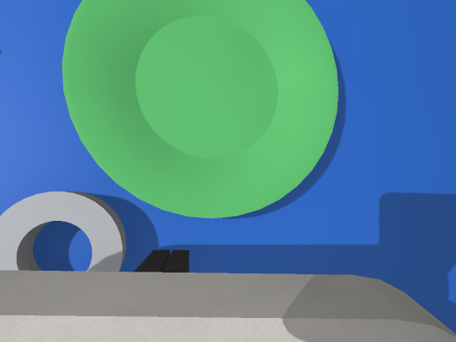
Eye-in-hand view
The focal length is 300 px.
Relative to the jaws, the side-to-side position of the plate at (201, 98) is 1.3 cm to the right.
In gripper coordinates, the offset from the fingertips to the roll of tape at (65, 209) is 4.9 cm to the left, 3.0 cm up and 0.0 cm back.
From the hand camera's perspective, the plate is offset from the gripper centerline by 8.7 cm up.
The spot at (81, 28) lies to the gripper's left.
